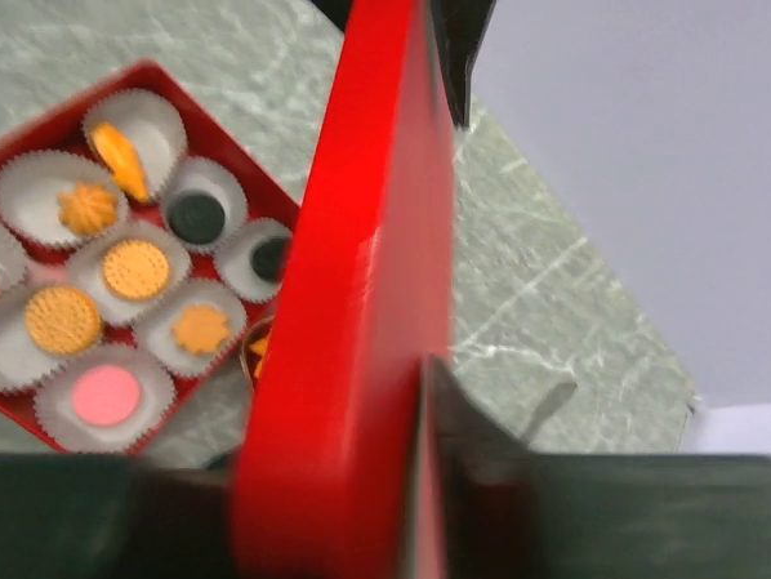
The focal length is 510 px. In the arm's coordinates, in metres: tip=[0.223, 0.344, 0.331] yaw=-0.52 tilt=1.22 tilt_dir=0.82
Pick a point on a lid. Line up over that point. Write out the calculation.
Lid: at (312, 503)
Where the gripper would land: (201, 421)
Gap right in the picture ~ -0.053 m (measured in the arm's xy plane; from this camera angle, the point appears right of the landing spot)
Gap up in the picture ~ -0.029 m
Picture right, in the arm's axes = (cos(yaw), sin(yaw)) = (cos(-0.52), sin(-0.52)) = (0.868, -0.497)
Picture up, in the arm's axes = (-sin(yaw), cos(yaw)) = (0.497, 0.868)
Move = gap right * picture right + gap up * picture up = -0.053 * (0.868, -0.497) + (-0.029) * (0.497, 0.868) = (-0.060, 0.001) m
New position = tip + move = (0.223, 0.344) + (-0.060, 0.001) = (0.163, 0.345) m
Length of the move = sqrt((-0.060)**2 + 0.001**2) = 0.060 m
Lined up to begin with (within 0.02 m)? 0.060 >= 0.02, so no
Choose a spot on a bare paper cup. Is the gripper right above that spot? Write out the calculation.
Bare paper cup: at (29, 186)
Where the gripper would land: (201, 421)
Gap right in the picture ~ -0.141 m
Gap up in the picture ~ 0.159 m
Picture right, in the arm's axes = (cos(yaw), sin(yaw)) = (cos(-0.52), sin(-0.52)) = (0.868, -0.497)
Picture up, in the arm's axes = (-sin(yaw), cos(yaw)) = (0.497, 0.868)
Move = gap right * picture right + gap up * picture up = -0.141 * (0.868, -0.497) + 0.159 * (0.497, 0.868) = (-0.043, 0.208) m
New position = tip + move = (0.223, 0.344) + (-0.043, 0.208) = (0.180, 0.552) m
Length of the move = sqrt((-0.043)**2 + 0.208**2) = 0.212 m
Lined up (within 0.02 m)? 0.212 >= 0.02, so no
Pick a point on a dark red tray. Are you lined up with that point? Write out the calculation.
Dark red tray: at (58, 129)
Where the gripper would land: (201, 421)
Gap right in the picture ~ -0.129 m
Gap up in the picture ~ 0.198 m
Picture right, in the arm's axes = (cos(yaw), sin(yaw)) = (cos(-0.52), sin(-0.52)) = (0.868, -0.497)
Picture up, in the arm's axes = (-sin(yaw), cos(yaw)) = (0.497, 0.868)
Move = gap right * picture right + gap up * picture up = -0.129 * (0.868, -0.497) + 0.198 * (0.497, 0.868) = (-0.014, 0.236) m
New position = tip + move = (0.223, 0.344) + (-0.014, 0.236) = (0.209, 0.580) m
Length of the move = sqrt((-0.014)**2 + 0.236**2) = 0.236 m
Lined up (within 0.02 m)? 0.236 >= 0.02, so no
